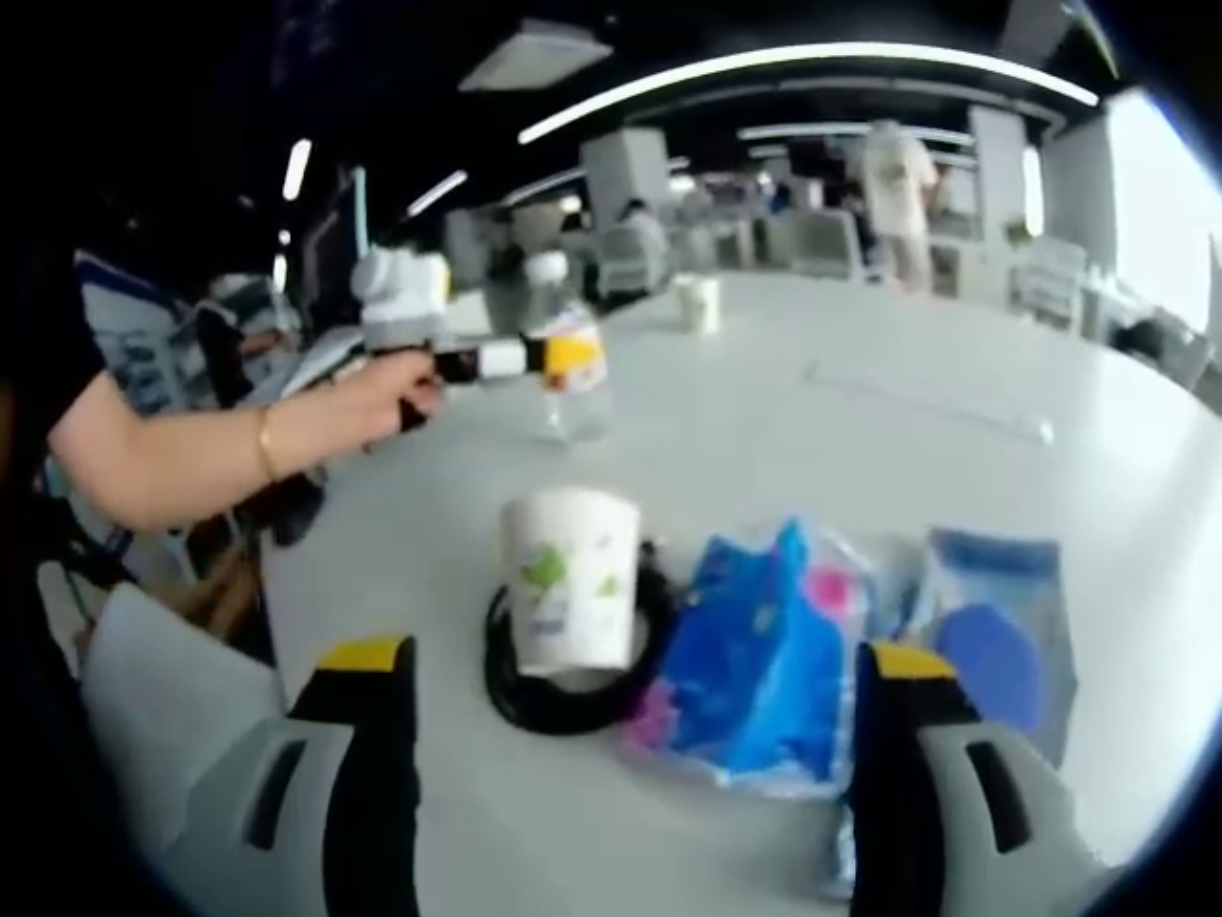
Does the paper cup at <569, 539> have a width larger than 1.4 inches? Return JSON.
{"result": true}
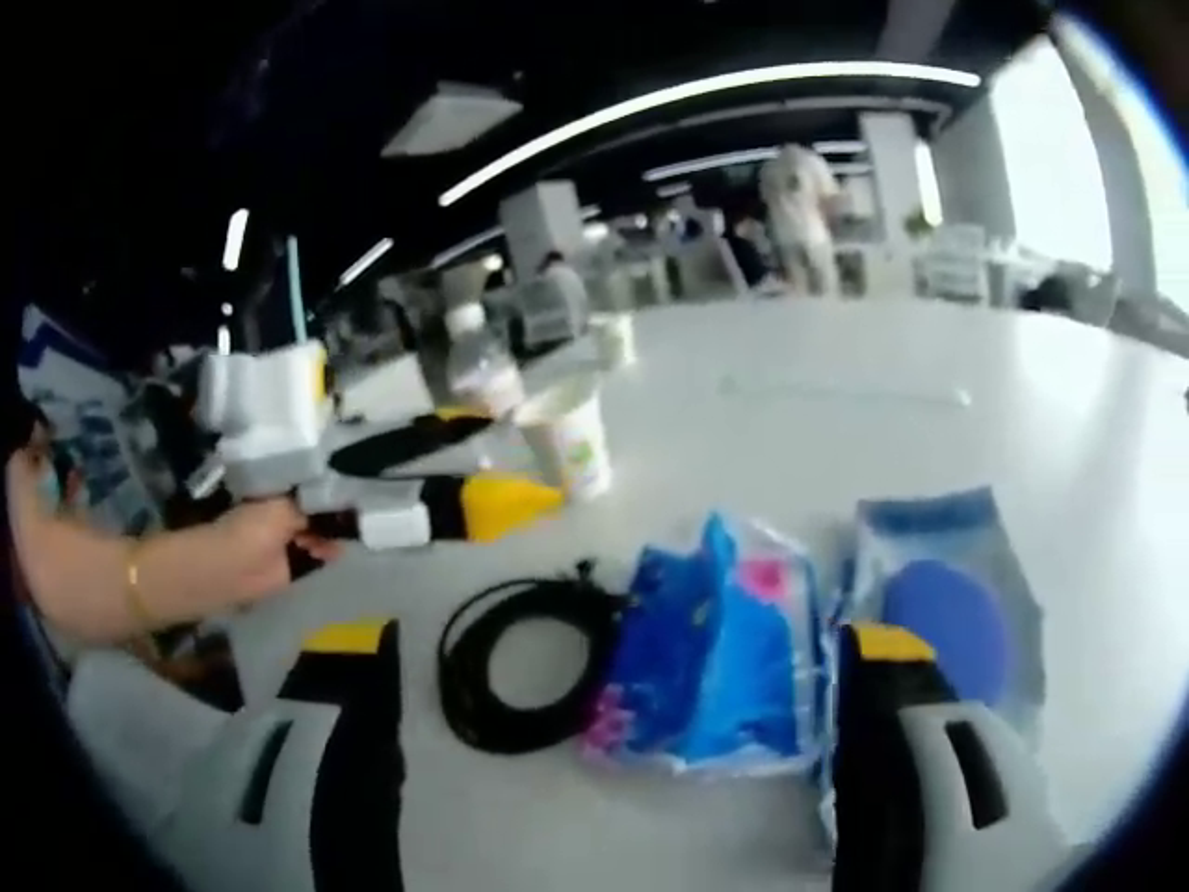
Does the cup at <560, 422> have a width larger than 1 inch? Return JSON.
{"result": true}
